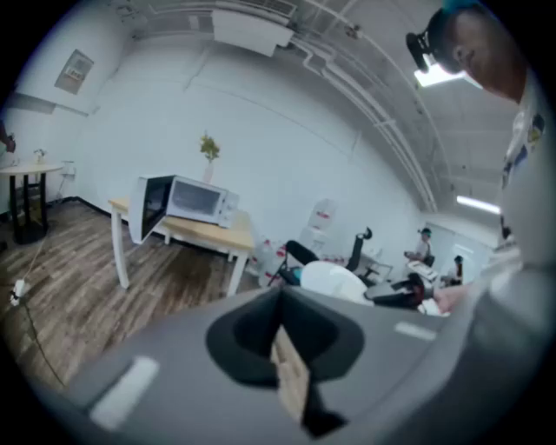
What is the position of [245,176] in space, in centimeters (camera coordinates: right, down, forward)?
(-41.5, -57.3, 152.4)

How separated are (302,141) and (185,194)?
5.172 ft

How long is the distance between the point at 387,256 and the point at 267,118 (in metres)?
4.02

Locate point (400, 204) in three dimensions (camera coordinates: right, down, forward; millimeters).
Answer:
(2958, -446, 2536)

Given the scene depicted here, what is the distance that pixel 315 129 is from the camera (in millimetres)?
1607

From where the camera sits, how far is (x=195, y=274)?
3.953 feet

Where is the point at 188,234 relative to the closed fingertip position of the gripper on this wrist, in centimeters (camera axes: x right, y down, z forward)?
(-49.9, 0.9, 51.9)

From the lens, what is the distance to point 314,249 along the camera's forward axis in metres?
1.76

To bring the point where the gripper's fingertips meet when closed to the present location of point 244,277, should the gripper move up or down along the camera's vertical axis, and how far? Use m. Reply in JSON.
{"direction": "down", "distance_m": 0.603}

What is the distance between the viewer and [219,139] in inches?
52.62

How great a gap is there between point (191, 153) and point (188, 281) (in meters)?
1.43

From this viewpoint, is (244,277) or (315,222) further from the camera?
(315,222)

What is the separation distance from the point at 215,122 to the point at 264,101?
68.9 centimetres

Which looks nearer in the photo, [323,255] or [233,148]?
[233,148]

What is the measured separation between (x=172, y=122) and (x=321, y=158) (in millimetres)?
2039

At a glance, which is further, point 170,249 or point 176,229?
point 170,249

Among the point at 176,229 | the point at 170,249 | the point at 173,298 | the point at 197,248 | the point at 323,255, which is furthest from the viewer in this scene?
the point at 323,255

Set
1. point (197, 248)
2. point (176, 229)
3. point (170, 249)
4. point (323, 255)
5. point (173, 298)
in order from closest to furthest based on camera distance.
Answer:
point (176, 229) < point (173, 298) < point (170, 249) < point (197, 248) < point (323, 255)

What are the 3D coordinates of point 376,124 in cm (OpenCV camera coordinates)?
(145.5, -147.3, 142.0)

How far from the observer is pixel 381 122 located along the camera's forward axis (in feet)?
4.42

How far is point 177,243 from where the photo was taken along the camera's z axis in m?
1.50

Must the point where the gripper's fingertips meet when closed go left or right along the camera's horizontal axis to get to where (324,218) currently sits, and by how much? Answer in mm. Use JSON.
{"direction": "right", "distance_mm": 604}

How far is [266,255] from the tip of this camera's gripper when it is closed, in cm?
144.7

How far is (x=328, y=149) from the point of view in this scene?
5.682 ft

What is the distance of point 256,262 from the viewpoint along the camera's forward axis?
5.278ft

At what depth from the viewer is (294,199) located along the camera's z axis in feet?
5.80

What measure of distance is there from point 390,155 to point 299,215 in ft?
8.12
